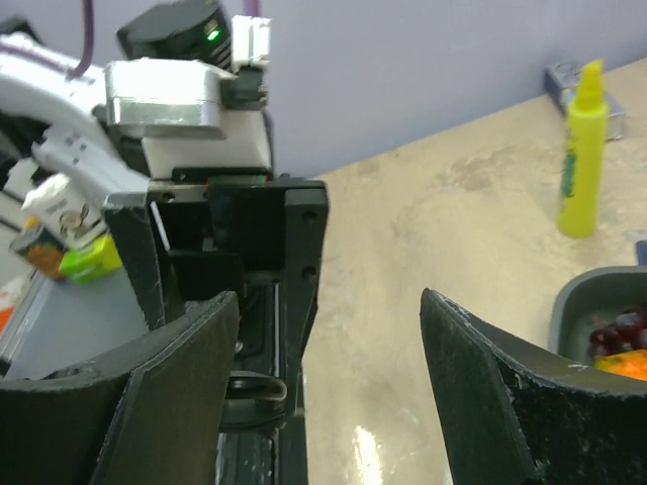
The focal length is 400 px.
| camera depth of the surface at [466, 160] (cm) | 64.7 |
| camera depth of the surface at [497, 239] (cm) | 52.0 |
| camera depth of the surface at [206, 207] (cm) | 20.9 |
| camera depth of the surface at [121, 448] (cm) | 6.6 |
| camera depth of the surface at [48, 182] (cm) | 73.4 |
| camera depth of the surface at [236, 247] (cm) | 22.5 |
